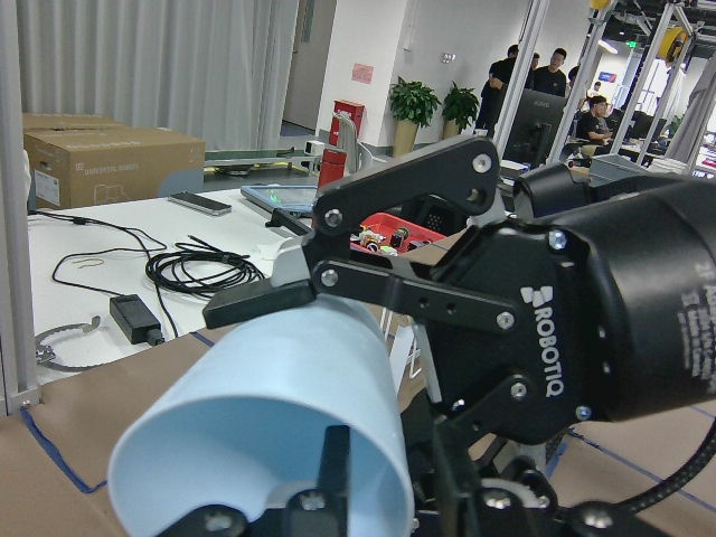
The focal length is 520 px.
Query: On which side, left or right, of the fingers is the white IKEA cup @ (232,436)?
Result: left
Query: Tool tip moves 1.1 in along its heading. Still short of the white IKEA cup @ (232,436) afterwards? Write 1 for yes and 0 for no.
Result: 0
